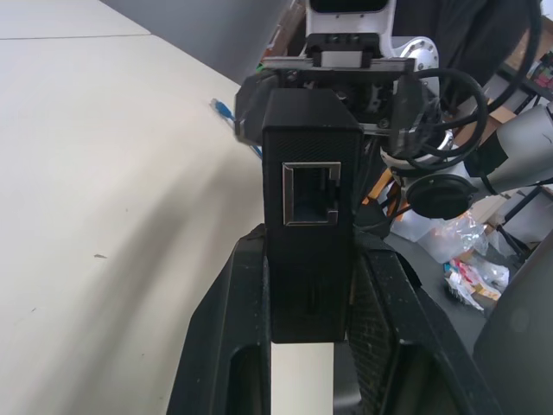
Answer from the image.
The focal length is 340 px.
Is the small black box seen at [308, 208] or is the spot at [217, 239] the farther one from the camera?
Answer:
spot at [217, 239]
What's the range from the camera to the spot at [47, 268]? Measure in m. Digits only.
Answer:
0.18
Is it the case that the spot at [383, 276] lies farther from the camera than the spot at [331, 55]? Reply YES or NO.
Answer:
NO
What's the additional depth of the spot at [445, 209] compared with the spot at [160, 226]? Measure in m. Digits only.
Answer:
0.09
